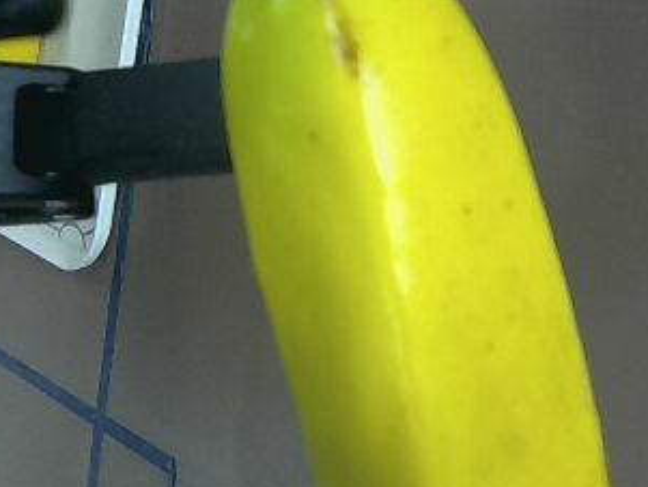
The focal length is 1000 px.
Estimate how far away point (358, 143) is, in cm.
12.9
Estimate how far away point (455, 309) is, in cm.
12.7
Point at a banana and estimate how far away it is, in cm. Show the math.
Location: (395, 214)
Opposite edges: (267, 304), (550, 228)
Size in the image = √((550 - 267)² + (304 - 228)²) = 293 px
Actual size ≈ 4.1 cm
Distance = focal length · actual size / size in the image = 1000 · 4.1 / 293 = 14.0 cm
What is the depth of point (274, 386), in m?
0.493
